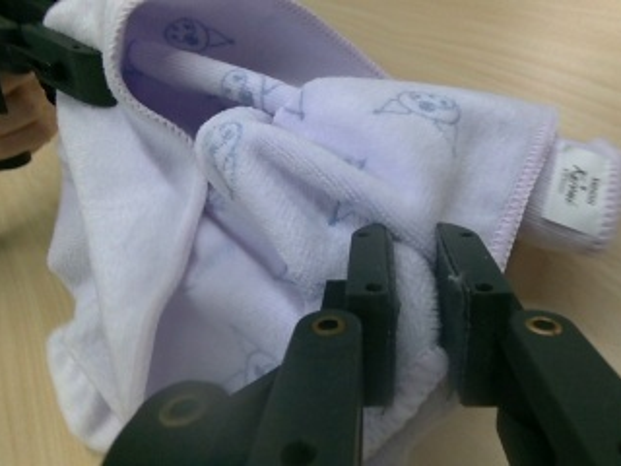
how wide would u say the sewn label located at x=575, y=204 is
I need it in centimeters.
1.7cm
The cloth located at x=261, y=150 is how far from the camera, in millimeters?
123mm
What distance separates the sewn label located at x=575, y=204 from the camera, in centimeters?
13.7cm
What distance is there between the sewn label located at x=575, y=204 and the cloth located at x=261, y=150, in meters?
0.100m
